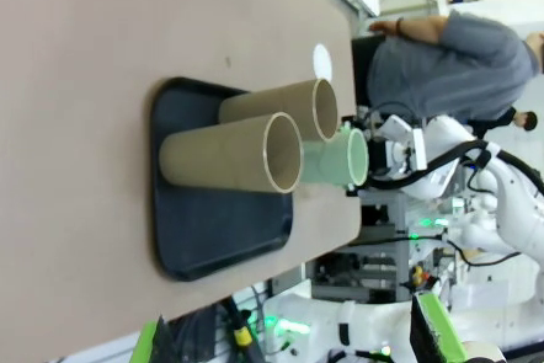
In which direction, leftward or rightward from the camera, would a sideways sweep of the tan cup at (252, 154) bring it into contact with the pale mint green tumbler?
Rightward.
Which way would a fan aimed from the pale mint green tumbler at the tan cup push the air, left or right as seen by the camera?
Left.
